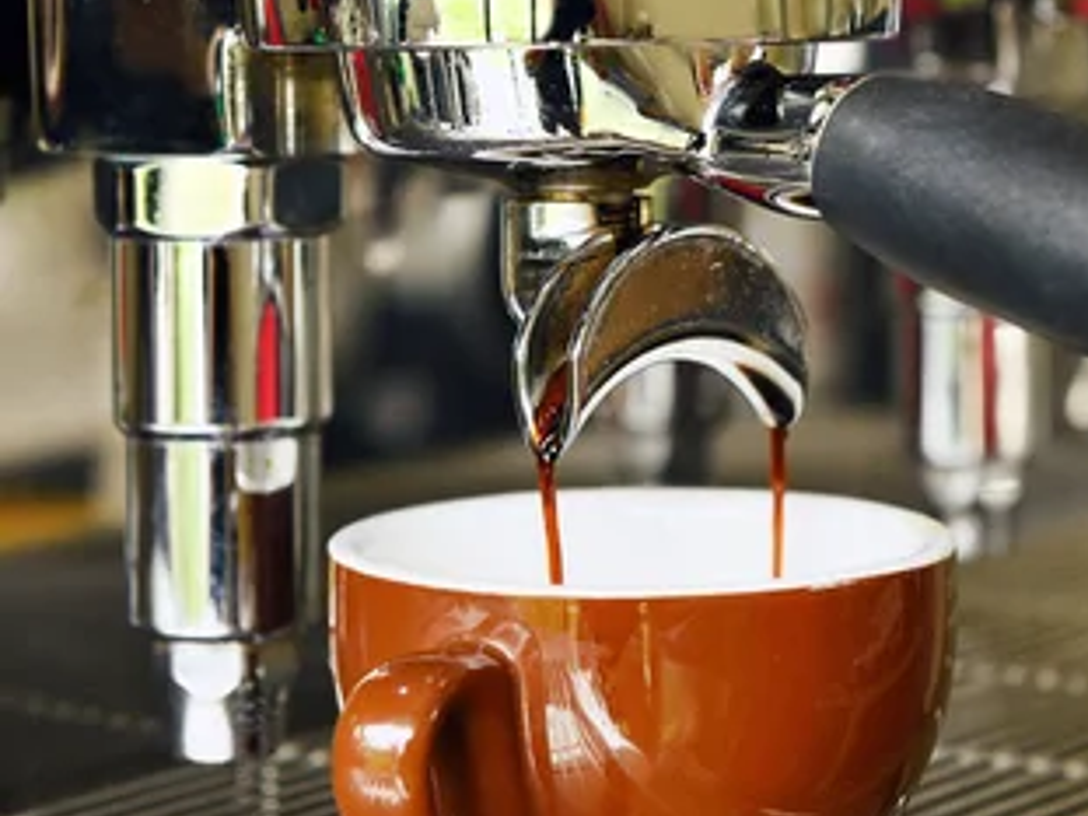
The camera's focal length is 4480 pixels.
- Depth reading at the orange ceramic cup? I need it in mm. Just the number.
= 640
- quick q: the point at [264, 446] farther from cam than the point at [739, 78]?
= Yes
- Distance of the point at [169, 425] from camera < 410 millimetres?
= No
- From this vantage point, how far off is the point at [645, 800]? I need it in mm. Just the number.
= 639
- How far is the point at [169, 425] from the orange ceramic cup at [631, 705]? I need it in mm. Just the number.
= 105
